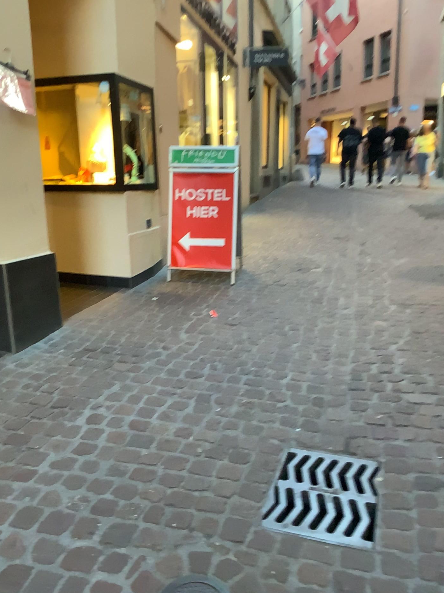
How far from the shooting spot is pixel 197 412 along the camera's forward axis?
2.34 meters

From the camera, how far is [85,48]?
401 cm

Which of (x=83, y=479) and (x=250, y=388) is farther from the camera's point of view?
(x=250, y=388)

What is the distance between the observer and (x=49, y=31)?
13.4ft

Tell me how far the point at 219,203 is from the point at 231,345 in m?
1.77

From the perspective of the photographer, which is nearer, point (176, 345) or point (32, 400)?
point (32, 400)

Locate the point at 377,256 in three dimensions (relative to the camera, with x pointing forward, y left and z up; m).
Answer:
(4.96, -1.52, 0.39)

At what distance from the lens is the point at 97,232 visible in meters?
4.36

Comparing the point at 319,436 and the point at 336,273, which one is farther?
the point at 336,273

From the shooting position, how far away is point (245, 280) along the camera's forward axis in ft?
14.4

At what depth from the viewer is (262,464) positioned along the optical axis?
6.47ft

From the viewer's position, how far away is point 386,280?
4213 millimetres

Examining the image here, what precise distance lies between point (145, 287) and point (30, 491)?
101 inches

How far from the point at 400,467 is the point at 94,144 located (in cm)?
355

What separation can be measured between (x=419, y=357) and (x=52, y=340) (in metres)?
2.16

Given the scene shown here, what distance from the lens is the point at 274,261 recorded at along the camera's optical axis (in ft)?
16.3

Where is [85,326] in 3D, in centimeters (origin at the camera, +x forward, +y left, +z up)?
(339, 91, -20)

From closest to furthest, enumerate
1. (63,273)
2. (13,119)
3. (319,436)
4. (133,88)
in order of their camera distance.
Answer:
(319,436) < (13,119) < (133,88) < (63,273)

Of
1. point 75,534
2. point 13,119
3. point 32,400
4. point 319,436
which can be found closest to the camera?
point 75,534

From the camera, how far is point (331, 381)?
2.60m

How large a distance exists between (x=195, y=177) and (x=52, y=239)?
4.46 feet

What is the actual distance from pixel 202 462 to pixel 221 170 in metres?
3.02

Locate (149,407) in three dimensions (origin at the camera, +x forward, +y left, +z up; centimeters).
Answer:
(237, 34, -52)
